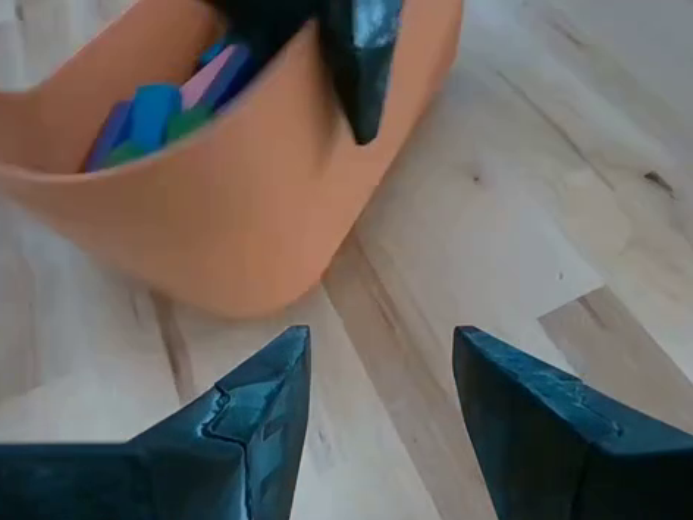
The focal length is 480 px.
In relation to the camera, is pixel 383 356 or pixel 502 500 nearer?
pixel 502 500

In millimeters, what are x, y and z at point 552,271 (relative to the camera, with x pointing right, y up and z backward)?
(108, -6, -250)

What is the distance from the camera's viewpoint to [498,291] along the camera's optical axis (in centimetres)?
24.6

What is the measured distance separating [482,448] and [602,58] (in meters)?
0.337

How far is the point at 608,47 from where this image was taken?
338 mm

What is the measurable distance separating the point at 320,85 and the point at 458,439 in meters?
0.158

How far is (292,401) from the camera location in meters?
0.083

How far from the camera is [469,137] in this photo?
11.86 inches

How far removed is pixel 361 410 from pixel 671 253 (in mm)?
183

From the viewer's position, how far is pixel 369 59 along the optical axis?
0.145m

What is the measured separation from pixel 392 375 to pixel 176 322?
115 mm

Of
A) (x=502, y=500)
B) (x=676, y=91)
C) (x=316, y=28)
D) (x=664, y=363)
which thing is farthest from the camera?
(x=676, y=91)

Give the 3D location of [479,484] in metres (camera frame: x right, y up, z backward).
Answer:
(0.056, -0.095, -0.201)

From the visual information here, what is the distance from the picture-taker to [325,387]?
0.226 m

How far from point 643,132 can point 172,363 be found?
1.008ft

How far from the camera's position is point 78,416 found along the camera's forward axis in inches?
8.86

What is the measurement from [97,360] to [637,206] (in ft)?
0.996

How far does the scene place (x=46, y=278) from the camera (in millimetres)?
266

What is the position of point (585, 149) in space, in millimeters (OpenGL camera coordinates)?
(146, 68, -292)

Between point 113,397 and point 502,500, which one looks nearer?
point 502,500

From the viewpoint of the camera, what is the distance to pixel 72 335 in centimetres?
24.7

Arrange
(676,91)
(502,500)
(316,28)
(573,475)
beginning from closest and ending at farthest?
(573,475), (502,500), (316,28), (676,91)

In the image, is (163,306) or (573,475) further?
(163,306)
